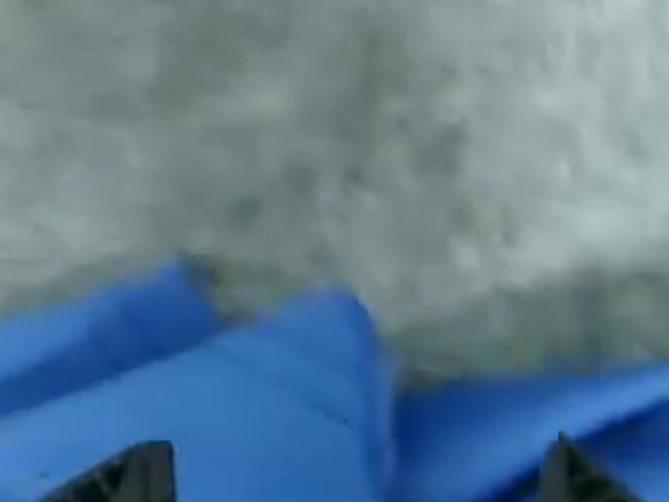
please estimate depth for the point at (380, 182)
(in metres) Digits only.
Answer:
0.171
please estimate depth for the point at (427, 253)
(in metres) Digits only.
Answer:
0.172
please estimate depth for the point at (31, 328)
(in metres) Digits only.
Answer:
0.168
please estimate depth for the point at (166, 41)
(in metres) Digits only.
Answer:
0.170
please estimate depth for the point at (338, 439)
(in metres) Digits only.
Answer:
0.164
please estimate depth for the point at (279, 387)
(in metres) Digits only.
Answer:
0.164
